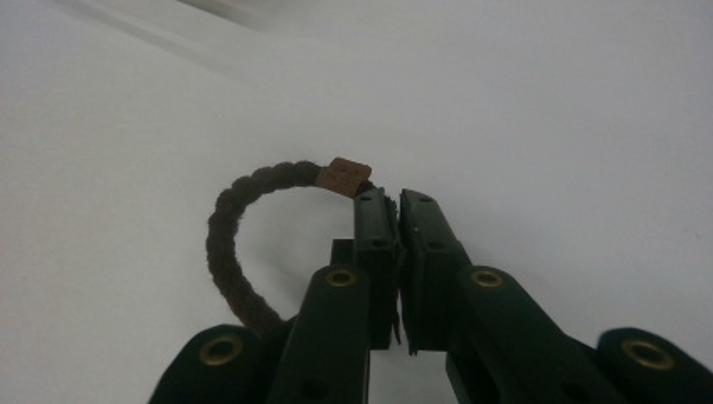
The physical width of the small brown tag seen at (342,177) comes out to 11mm.
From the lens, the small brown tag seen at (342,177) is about 99mm away.
